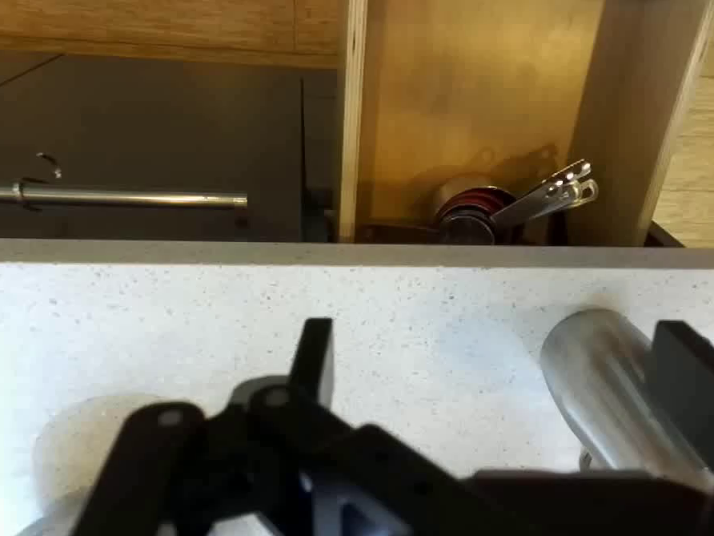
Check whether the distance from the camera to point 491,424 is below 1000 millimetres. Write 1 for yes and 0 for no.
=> 1
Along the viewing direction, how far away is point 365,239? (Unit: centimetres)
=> Roughly 52.8 centimetres from the viewpoint.
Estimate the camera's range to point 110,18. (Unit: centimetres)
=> Depth: 111.6 centimetres.
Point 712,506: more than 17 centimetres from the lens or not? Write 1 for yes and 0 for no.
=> 0
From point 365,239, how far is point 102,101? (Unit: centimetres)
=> I get 33.4 centimetres.
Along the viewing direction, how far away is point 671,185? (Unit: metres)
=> Its depth is about 1.325 metres.
